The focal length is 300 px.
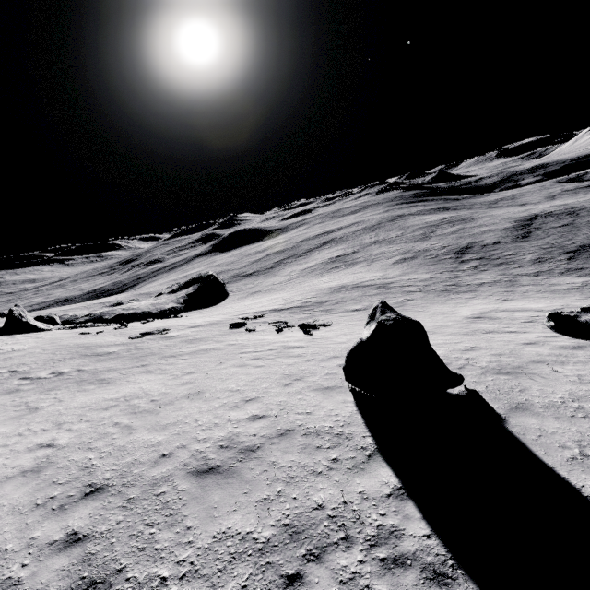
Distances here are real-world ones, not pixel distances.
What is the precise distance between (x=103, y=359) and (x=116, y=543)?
1286 centimetres

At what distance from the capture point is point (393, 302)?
2366cm

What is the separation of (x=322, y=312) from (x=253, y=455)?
58.4 feet

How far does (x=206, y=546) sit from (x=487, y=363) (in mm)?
10082

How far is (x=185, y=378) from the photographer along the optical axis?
37.4 feet

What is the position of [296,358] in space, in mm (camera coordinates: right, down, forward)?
(58, 2641, 12336)

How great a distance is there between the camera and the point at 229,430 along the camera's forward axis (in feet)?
24.8

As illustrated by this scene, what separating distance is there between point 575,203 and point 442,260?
34.4 metres

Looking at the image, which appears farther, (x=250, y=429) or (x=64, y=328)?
(x=64, y=328)

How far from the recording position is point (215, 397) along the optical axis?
31.0ft

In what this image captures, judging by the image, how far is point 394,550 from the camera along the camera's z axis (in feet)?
14.2

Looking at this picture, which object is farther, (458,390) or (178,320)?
(178,320)

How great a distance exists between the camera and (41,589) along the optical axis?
4.38m

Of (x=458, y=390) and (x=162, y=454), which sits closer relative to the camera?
(x=162, y=454)

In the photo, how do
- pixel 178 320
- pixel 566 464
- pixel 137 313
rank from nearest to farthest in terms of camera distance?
pixel 566 464 → pixel 178 320 → pixel 137 313

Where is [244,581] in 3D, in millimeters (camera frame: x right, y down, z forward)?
(-711, 4052, 4176)

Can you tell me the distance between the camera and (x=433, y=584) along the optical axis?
3.88 m

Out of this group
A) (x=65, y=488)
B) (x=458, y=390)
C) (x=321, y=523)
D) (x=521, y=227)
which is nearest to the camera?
(x=321, y=523)

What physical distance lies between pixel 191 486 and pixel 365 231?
250 ft

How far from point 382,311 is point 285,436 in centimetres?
440

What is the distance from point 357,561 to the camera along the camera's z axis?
4.25 m

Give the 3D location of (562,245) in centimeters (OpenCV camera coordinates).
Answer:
(3055, -563, 3366)

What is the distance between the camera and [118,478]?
6367 millimetres
